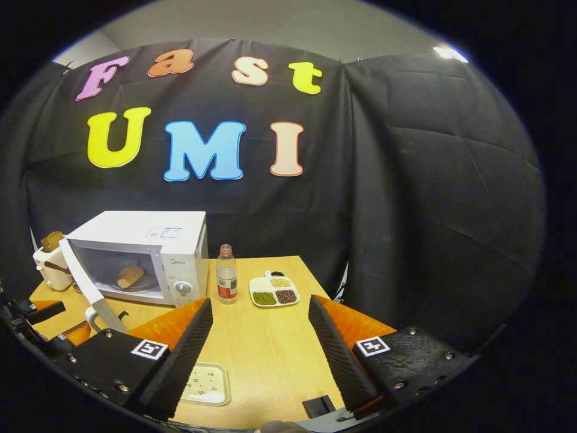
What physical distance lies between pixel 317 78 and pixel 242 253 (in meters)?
1.174

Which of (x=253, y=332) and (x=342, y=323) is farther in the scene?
(x=253, y=332)

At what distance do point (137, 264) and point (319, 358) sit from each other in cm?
63.8

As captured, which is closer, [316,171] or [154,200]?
[154,200]

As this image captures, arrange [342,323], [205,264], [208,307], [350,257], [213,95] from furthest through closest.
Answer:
[350,257], [213,95], [205,264], [208,307], [342,323]

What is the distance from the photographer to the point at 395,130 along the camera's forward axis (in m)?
0.641

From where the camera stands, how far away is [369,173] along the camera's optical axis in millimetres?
820

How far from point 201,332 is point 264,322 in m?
0.449

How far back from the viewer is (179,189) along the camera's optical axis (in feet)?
2.362

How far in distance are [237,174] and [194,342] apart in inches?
31.77

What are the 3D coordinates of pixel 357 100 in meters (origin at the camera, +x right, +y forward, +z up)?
(0.410, 0.823, 0.711)

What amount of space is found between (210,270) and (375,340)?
0.707 metres

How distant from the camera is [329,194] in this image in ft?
3.305

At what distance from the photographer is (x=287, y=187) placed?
36.11 inches

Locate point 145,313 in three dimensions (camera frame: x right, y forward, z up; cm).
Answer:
(-39.2, 36.4, -31.7)

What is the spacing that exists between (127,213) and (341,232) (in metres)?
1.036

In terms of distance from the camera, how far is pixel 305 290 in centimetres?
65.3

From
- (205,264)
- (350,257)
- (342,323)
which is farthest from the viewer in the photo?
(350,257)

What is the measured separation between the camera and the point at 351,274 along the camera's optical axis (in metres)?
0.941

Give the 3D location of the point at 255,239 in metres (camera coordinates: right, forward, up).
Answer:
(-0.161, 0.922, -0.125)

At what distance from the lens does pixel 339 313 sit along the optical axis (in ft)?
0.369

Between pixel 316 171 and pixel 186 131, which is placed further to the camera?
pixel 316 171

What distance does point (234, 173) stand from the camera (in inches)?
31.69
